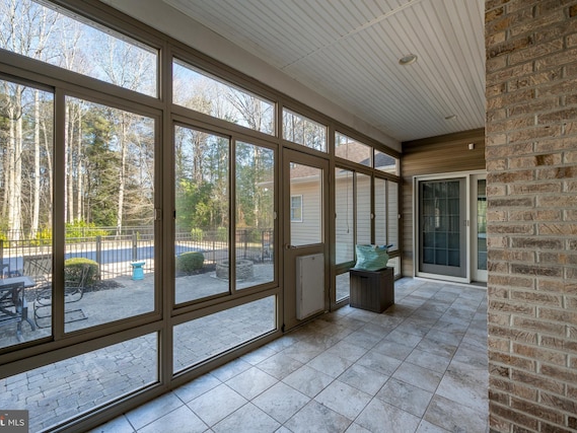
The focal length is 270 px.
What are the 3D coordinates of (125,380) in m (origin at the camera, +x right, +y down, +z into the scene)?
(-1.28, 1.29, 2.10)

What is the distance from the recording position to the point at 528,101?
141 cm

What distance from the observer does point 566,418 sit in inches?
51.5

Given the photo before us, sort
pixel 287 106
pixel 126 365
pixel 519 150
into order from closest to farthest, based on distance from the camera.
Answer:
pixel 519 150
pixel 126 365
pixel 287 106

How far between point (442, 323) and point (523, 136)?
9.66 ft

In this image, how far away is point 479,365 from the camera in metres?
2.59

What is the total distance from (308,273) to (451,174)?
4.16 m

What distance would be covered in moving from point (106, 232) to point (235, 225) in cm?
114

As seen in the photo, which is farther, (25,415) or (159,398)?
(159,398)

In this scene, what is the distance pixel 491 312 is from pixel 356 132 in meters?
3.75

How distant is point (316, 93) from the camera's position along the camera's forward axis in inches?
147

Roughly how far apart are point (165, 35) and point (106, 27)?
415 mm

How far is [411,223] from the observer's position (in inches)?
243

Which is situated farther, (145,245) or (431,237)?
(431,237)

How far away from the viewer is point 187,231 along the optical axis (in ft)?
7.85

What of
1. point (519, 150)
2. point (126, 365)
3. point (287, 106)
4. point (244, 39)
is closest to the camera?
point (519, 150)

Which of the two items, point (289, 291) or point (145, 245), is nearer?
point (145, 245)

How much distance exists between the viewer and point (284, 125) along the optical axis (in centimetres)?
335

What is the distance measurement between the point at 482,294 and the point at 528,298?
4.22m

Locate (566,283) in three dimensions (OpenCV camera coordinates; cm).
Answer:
(131, 32, 131)

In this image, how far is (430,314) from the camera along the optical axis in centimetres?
391

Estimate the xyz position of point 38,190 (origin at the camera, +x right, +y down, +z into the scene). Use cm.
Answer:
(-157, -16, 166)

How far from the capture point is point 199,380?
233 centimetres
